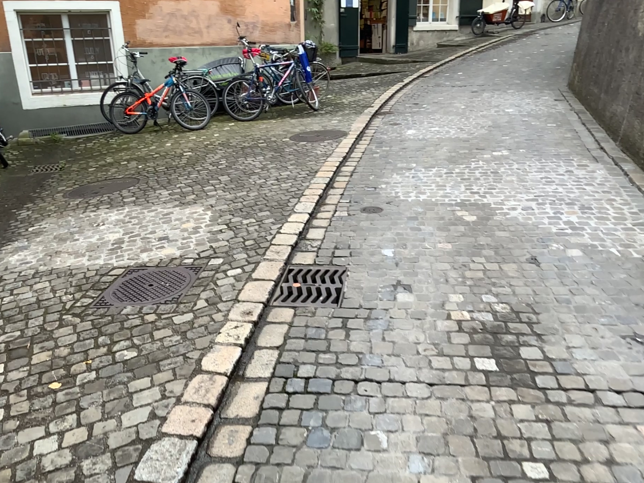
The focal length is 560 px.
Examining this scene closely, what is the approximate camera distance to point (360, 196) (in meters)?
4.58

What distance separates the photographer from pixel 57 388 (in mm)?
2346

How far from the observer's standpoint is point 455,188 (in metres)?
4.69

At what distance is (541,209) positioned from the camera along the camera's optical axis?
4.16 meters

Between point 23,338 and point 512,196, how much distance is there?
11.6 feet

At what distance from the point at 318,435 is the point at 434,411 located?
46 centimetres

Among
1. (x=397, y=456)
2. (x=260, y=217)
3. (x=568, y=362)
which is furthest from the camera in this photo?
(x=260, y=217)

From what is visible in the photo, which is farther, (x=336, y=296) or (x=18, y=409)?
(x=336, y=296)

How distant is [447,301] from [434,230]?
1.02 m

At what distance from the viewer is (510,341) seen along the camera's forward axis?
2579mm

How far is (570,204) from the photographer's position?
424cm

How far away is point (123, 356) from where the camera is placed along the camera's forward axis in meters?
2.54

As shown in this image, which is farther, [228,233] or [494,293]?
[228,233]

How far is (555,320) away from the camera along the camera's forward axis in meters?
2.73

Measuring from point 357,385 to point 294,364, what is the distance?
0.31m

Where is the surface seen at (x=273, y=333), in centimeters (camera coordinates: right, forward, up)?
(-24, 271, -45)

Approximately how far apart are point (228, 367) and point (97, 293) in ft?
4.02

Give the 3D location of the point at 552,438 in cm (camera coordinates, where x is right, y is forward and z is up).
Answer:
(82, 199, -70)

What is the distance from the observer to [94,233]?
4.25m

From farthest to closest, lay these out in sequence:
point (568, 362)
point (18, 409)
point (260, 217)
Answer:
1. point (260, 217)
2. point (568, 362)
3. point (18, 409)

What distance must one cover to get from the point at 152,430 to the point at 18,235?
299 cm

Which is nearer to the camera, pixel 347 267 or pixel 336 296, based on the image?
pixel 336 296

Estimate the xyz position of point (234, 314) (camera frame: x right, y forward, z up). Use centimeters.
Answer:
(-44, 280, -37)
